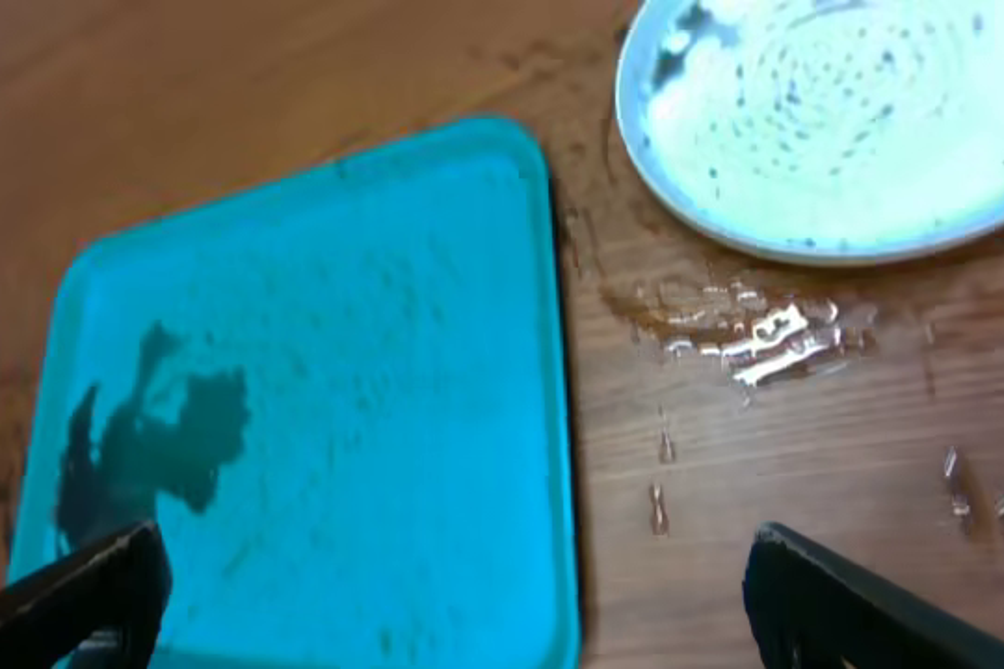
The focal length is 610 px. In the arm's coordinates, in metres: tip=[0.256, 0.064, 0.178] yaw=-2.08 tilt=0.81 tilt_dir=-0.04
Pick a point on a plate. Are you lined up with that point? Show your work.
Plate: at (850, 116)
Going straight down, the gripper lands at: (643, 522)
Gap right in the picture ≈ 0.099 m
Gap up in the picture ≈ 0.162 m
Picture right, in the arm's axes = (cos(yaw), sin(yaw)) = (cos(-2.08), sin(-2.08)) = (-0.487, -0.873)
Picture up, in the arm's axes = (-sin(yaw), cos(yaw)) = (0.873, -0.487)
Move = gap right × picture right + gap up × picture up = 0.099 × (-0.487, -0.873) + 0.162 × (0.873, -0.487) = (0.093, -0.165) m
New position = tip + move = (0.256, 0.064) + (0.093, -0.165) = (0.349, -0.101) m
Length of the move = √(0.093² + (-0.165)²) = 0.189 m
Lined up (within 0.02 m)? 0.189 ≥ 0.02, so no
